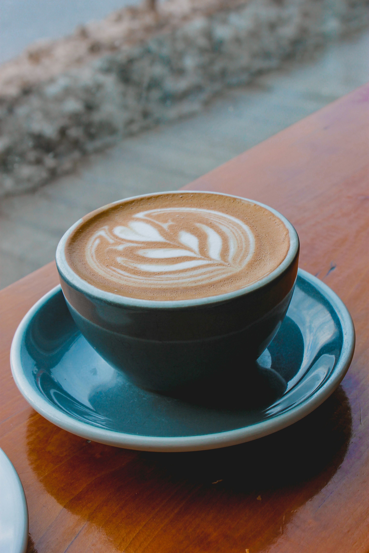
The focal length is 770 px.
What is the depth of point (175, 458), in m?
0.333
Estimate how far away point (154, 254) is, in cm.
36.3
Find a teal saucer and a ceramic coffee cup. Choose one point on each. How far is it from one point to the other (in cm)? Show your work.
Teal saucer: at (201, 407), depth ≈ 34.7 cm
Ceramic coffee cup: at (182, 325), depth ≈ 32.1 cm
Gap across the image ≈ 4.0 cm
Depth gap = 34.7 − 32.1 = 2.6 cm
Straight-line distance = √(gap across the image² + depth gap²) = √(4.0² + 2.6²) = 4.8 cm
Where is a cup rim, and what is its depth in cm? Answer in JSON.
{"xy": [171, 303], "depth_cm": 31.8}
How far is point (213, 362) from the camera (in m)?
0.338
